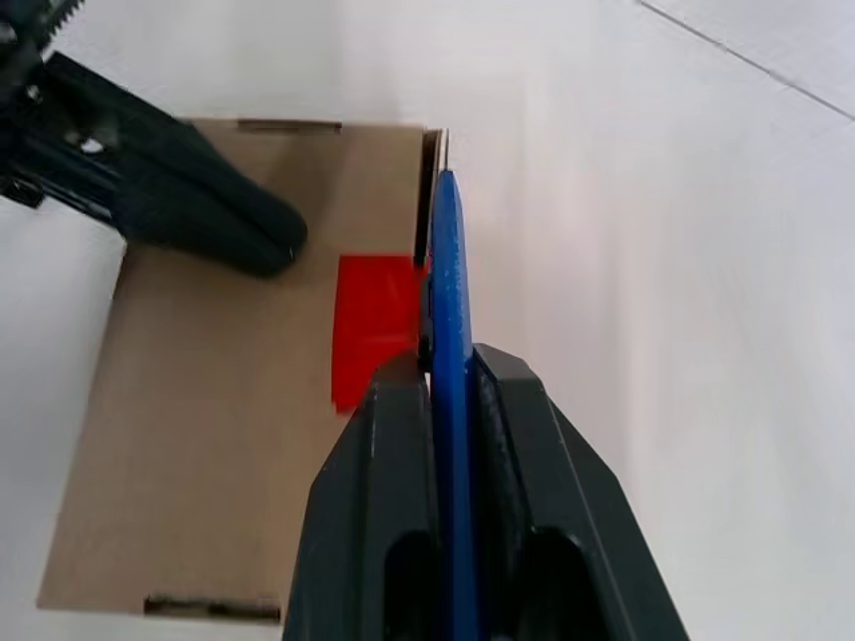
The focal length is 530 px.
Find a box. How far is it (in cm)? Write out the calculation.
Position in the image: (211, 428)
Endpoints: (105, 335), (329, 392)
Apparent span = √((329 − 105)² + (392 − 335)²) = 231 px
Real span ≈ 6.4 cm
Depth = focal length × real span ÷ apparent span = 530 × 6.4 ÷ 231 = 14.7 cm
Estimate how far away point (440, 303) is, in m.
0.088
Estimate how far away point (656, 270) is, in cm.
22.2
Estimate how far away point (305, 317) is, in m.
0.148
